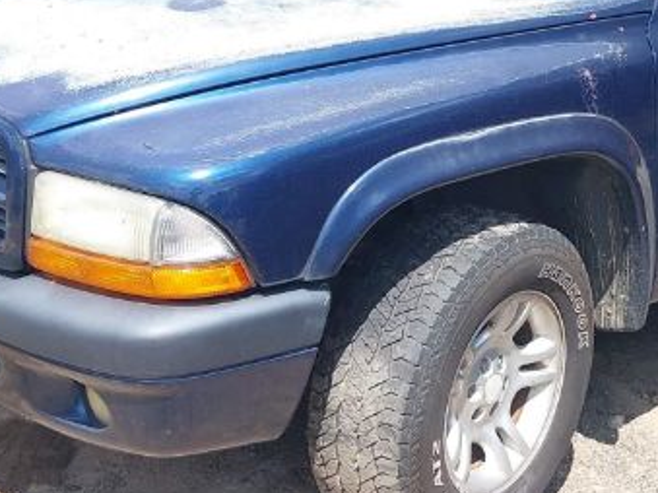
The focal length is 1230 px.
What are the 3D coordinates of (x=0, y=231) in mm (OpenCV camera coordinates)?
(-683, -36, 2741)

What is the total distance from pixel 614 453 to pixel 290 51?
1.58 meters

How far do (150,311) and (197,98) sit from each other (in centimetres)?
44

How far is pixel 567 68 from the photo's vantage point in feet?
9.37

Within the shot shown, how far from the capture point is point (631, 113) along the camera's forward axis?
2.99m

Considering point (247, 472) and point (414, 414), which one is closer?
point (414, 414)

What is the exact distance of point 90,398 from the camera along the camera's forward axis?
8.76ft

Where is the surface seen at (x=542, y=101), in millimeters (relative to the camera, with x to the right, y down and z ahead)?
(494, -335, 2814)

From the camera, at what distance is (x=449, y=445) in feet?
9.47

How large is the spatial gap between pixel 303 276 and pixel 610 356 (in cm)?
178

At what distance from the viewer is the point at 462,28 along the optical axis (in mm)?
2819

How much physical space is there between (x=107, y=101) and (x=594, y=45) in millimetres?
1161

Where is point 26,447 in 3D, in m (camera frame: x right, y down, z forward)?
(-0.81, 0.54, 3.58)

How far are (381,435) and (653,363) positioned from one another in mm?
1559

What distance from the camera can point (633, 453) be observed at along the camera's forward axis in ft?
11.4

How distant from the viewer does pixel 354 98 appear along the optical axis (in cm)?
261

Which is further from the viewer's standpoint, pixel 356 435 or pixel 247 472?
pixel 247 472

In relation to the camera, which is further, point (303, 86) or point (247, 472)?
point (247, 472)

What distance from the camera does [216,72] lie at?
2.62m

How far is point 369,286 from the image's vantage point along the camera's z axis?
9.11ft

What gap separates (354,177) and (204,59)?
43 cm
